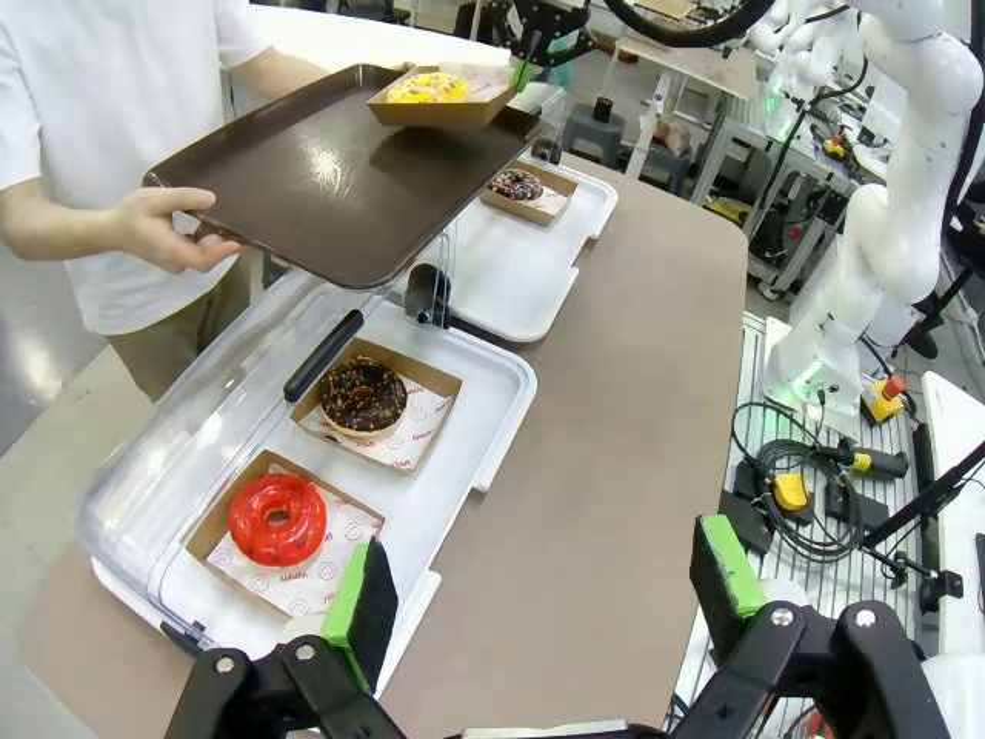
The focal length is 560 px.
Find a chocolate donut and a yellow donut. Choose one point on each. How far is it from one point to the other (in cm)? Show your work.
Chocolate donut: pixel (363, 396), depth ~ 57.1 cm
Yellow donut: pixel (428, 85), depth ~ 56.0 cm
Offset in the image plane ~ 34.9 cm
Depth offset = 57.1 - 56.0 = 1.1 cm
Total distance = sqrt(offset in the image plane**2 + depth offset**2) = sqrt(34.9**2 + 1.1**2) = 34.9 cm
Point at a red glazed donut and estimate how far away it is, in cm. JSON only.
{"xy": [279, 516], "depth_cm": 48.5}
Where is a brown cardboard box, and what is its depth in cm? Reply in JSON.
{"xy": [459, 116], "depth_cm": 53.5}
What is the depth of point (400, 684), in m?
0.433
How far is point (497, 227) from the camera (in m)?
0.846
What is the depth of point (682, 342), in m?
0.767
